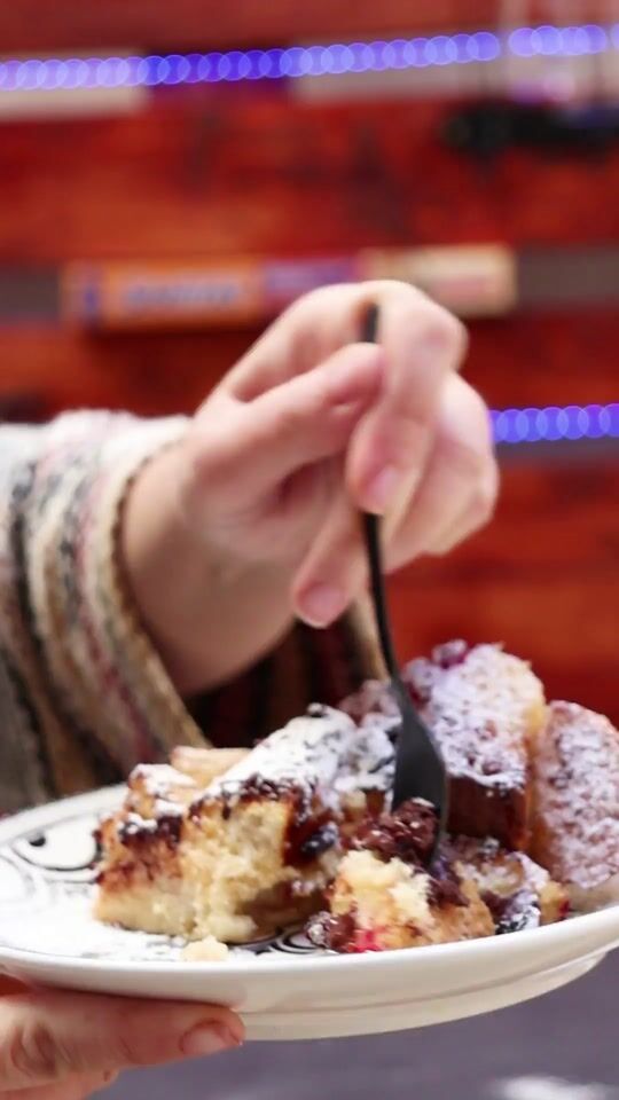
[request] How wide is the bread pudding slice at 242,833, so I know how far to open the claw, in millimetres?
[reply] 53 mm
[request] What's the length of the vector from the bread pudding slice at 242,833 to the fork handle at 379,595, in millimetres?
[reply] 88 mm
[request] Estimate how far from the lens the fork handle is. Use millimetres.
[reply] 622 mm
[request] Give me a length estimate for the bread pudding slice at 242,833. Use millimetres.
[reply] 90 mm
